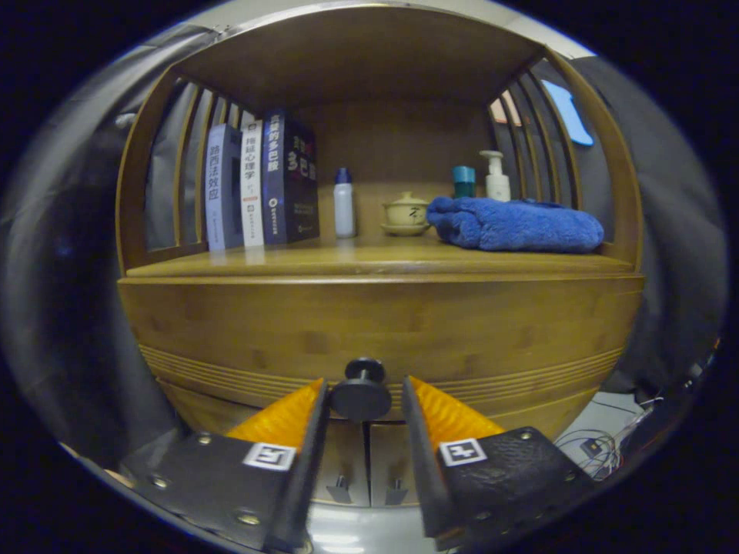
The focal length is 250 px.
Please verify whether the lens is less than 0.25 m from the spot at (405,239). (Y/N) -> N.
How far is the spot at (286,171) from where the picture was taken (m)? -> 0.337 m.
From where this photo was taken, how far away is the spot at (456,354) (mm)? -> 152 mm.
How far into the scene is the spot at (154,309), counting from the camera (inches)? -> 6.6 in.
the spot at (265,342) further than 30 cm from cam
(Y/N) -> N.
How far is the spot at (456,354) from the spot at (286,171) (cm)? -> 35.5 cm.
